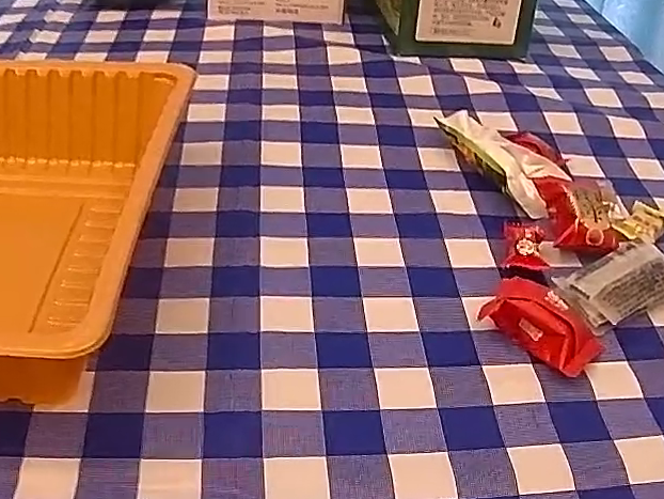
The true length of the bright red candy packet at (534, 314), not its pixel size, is 0.062 metres.
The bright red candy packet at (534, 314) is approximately 0.034 metres in width.
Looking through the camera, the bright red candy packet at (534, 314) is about 0.410 metres away.
